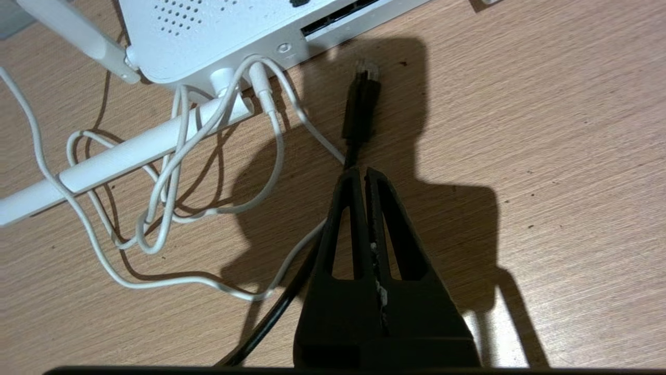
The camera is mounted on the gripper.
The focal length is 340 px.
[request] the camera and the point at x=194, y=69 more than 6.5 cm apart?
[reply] yes
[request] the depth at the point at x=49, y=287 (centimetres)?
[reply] around 21.5 cm
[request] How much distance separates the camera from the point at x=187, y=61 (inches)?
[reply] around 6.3 in
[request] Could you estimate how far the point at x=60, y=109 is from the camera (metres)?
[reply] around 0.223 m
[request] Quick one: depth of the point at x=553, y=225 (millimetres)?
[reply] around 152 mm
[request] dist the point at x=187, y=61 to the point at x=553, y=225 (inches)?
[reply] around 7.4 in
